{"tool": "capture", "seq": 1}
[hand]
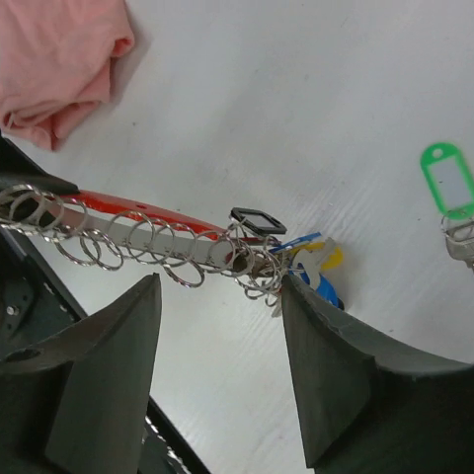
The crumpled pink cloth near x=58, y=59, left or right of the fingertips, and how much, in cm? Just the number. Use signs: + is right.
-15.8
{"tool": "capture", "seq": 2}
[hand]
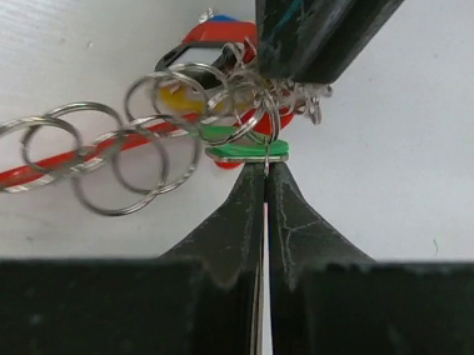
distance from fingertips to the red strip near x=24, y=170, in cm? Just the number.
10.4
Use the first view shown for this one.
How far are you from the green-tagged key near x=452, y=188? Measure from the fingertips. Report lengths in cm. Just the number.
16.4
